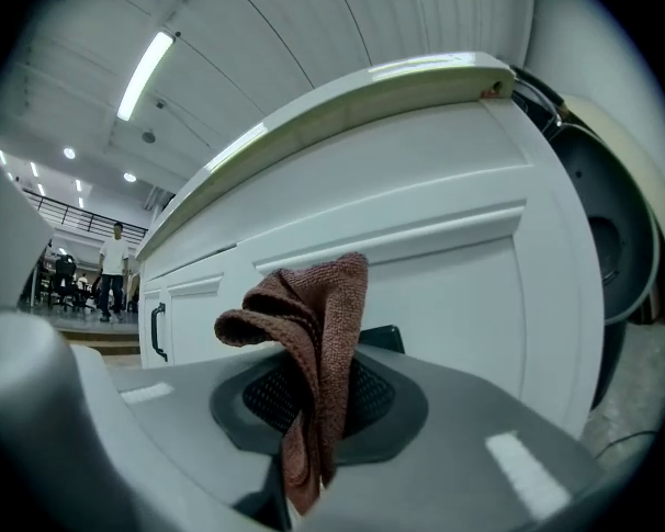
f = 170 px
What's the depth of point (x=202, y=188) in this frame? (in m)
0.195 m.
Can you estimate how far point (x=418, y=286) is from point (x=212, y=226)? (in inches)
10.8 in.
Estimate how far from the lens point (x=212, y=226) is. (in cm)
21.4 cm.
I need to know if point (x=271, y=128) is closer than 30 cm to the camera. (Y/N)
Y.
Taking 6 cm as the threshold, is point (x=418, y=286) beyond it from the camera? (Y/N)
Y.
